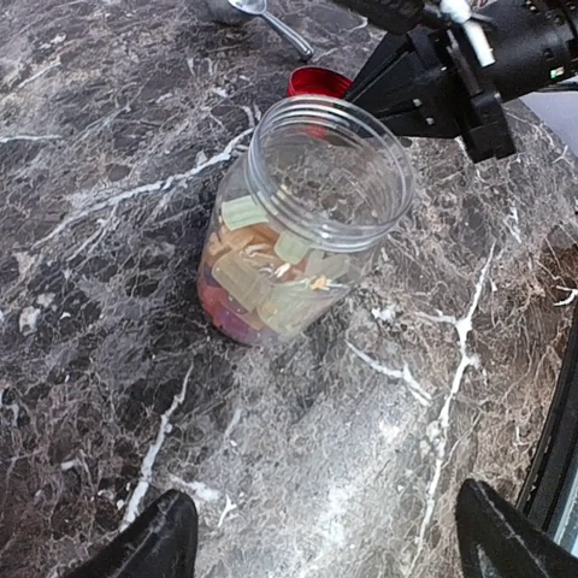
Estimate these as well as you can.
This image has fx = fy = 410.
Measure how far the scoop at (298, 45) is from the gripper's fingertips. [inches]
Approximately 15 inches.
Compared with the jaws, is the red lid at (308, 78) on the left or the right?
Left.
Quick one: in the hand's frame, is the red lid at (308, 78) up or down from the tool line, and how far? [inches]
5 inches up.
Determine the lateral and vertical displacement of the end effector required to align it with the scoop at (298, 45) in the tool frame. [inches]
1 inch left, 6 inches up.
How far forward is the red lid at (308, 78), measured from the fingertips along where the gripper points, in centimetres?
Approximately 25 centimetres.
